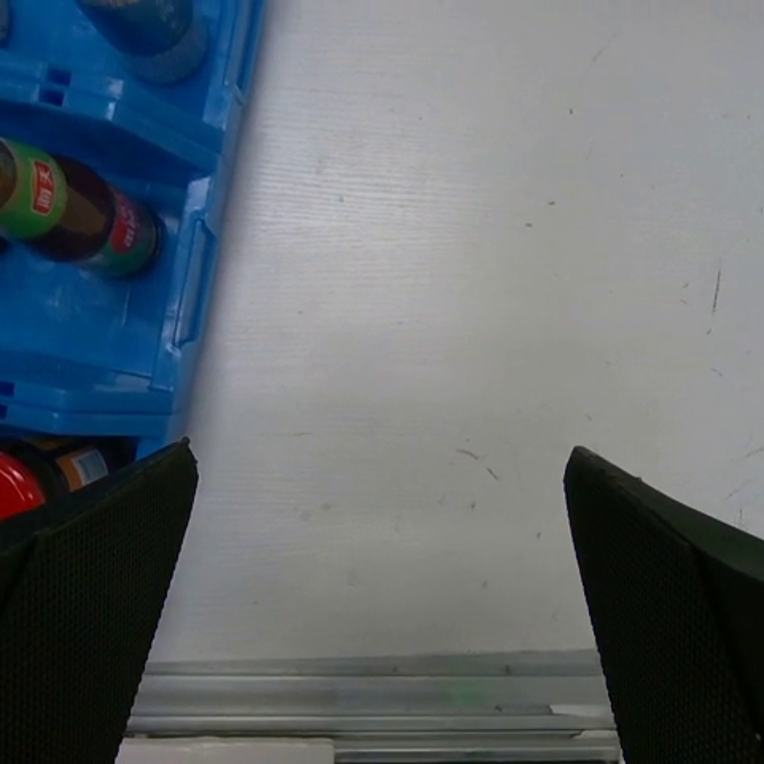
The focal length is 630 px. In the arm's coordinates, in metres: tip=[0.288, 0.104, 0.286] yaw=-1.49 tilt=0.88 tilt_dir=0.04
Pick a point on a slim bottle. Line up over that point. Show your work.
Slim bottle: at (38, 198)
Spot straight below the gripper: (371, 412)
Error right in the picture: about -0.144 m
Error up in the picture: about 0.096 m
Picture right, in the arm's axes = (cos(yaw), sin(yaw)) = (cos(-1.49), sin(-1.49)) = (0.081, -0.997)
Picture up, in the arm's axes = (-sin(yaw), cos(yaw)) = (0.997, 0.081)
Move = error right * picture right + error up * picture up = -0.144 * (0.081, -0.997) + 0.096 * (0.997, 0.081) = (0.084, 0.151) m
Goal = tip + move = (0.288, 0.104) + (0.084, 0.151) = (0.372, 0.255) m
Distance to move = sqrt(0.084^2 + 0.151^2) = 0.173 m
Lined up already (within 0.02 m)? 0.173 >= 0.02, so no
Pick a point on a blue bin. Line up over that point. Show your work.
Blue bin: at (19, 341)
Spot straight below the gripper: (371, 412)
Error right in the picture: about -0.229 m
Error up in the picture: about 0.045 m
Picture right, in the arm's axes = (cos(yaw), sin(yaw)) = (cos(-1.49), sin(-1.49)) = (0.081, -0.997)
Picture up, in the arm's axes = (-sin(yaw), cos(yaw)) = (0.997, 0.081)
Move = error right * picture right + error up * picture up = -0.229 * (0.081, -0.997) + 0.045 * (0.997, 0.081) = (0.026, 0.232) m
Goal = tip + move = (0.288, 0.104) + (0.026, 0.232) = (0.314, 0.336) m
Distance to move = sqrt(0.026^2 + 0.232^2) = 0.233 m
Lined up already (within 0.02 m)? 0.233 >= 0.02, so no
